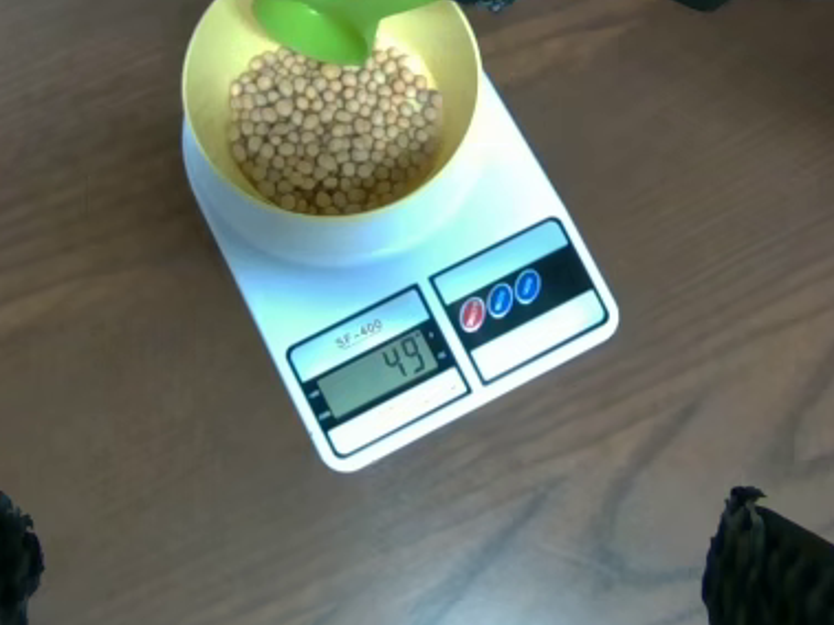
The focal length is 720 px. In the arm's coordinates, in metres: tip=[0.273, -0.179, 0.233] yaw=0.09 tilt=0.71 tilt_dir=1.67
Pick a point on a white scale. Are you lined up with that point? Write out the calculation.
White scale: at (535, 174)
Going straight down, the gripper lands at: (377, 500)
Offset right in the image ≈ 0.073 m
Offset up in the image ≈ 0.149 m
Image right, in the arm's axes = (cos(yaw), sin(yaw)) = (cos(0.09), sin(0.09)) = (0.996, 0.090)
Image up, in the arm's axes = (-sin(yaw), cos(yaw)) = (-0.090, 0.996)
Move = offset right × image right + offset up × image up = 0.073 × (0.996, 0.090) + 0.149 × (-0.090, 0.996) = (0.059, 0.155) m
Goal = tip + move = (0.273, -0.179) + (0.059, 0.155) = (0.332, -0.024) m
Length of the move = √(0.059² + 0.155²) = 0.166 m
Lined up (within 0.02 m)? 0.166 ≥ 0.02, so no
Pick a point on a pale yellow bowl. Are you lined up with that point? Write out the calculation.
Pale yellow bowl: at (207, 49)
Going straight down, the gripper lands at: (377, 500)
Offset right in the image ≈ -0.072 m
Offset up in the image ≈ 0.181 m
Image right, in the arm's axes = (cos(yaw), sin(yaw)) = (cos(0.09), sin(0.09)) = (0.996, 0.090)
Image up, in the arm's axes = (-sin(yaw), cos(yaw)) = (-0.090, 0.996)
Move = offset right × image right + offset up × image up = -0.072 × (0.996, 0.090) + 0.181 × (-0.090, 0.996) = (-0.088, 0.174) m
Goal = tip + move = (0.273, -0.179) + (-0.088, 0.174) = (0.185, -0.005) m
Length of the move = √((-0.088)² + 0.174²) = 0.195 m
Lined up (within 0.02 m)? 0.195 ≥ 0.02, so no
